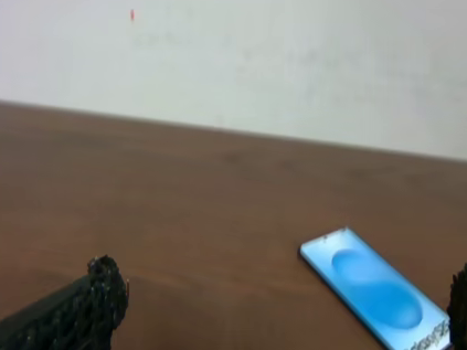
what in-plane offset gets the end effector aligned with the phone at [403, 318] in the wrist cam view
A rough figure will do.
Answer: Right: 10 cm, down: 19 cm
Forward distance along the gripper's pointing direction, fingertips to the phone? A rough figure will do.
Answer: 16 cm
